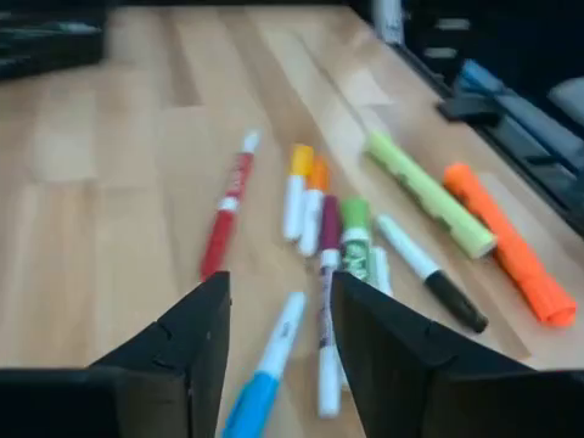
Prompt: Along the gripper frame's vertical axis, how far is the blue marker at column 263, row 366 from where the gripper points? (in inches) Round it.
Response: Down 3 in.

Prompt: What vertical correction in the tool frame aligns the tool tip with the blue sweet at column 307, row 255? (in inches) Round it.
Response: I don't see the blue sweet anywhere in the frame.

